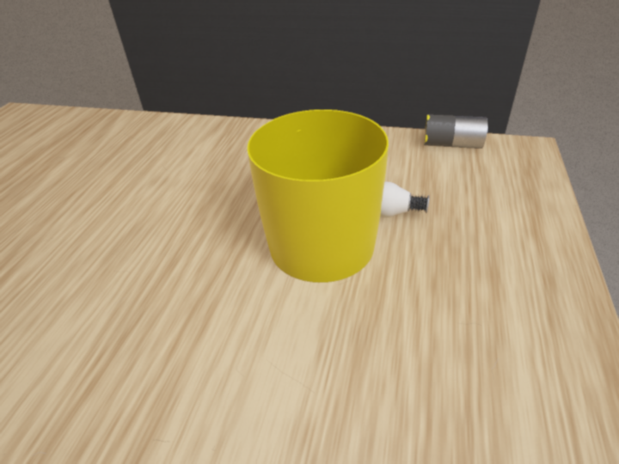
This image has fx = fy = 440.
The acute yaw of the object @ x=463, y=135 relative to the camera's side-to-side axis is 11 deg.
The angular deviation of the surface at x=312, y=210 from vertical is 2 deg.
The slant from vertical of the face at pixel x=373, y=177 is 1 deg.
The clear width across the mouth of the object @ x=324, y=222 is 97 mm.
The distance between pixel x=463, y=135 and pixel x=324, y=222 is 242 mm.
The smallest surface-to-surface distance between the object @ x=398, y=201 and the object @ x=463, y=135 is 104 mm.
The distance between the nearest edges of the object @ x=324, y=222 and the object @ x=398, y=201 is 8 mm.
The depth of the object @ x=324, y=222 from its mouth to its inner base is 95 mm.
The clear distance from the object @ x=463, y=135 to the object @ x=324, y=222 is 137 mm.
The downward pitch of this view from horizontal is 41 deg.
